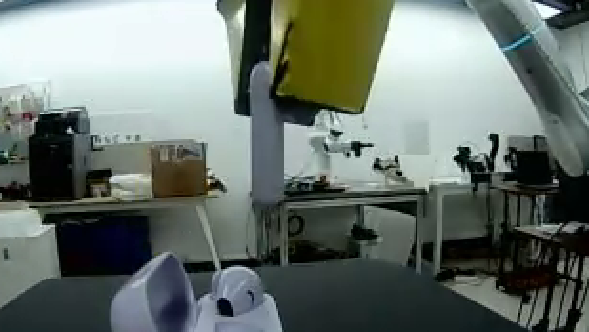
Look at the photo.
Input: distance from the earbud at 239,290 to the box at 180,161 in m?
Output: approximately 2.45m
